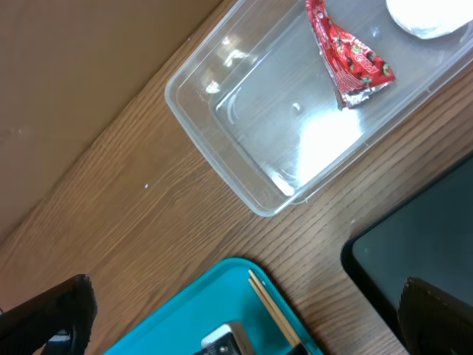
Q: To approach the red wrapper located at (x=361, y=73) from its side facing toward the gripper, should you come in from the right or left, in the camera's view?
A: left
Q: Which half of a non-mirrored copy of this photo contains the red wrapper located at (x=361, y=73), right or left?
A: right
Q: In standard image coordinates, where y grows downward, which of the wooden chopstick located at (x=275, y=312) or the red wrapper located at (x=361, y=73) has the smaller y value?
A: the red wrapper
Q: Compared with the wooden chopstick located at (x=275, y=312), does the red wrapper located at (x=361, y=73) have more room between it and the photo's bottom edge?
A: yes
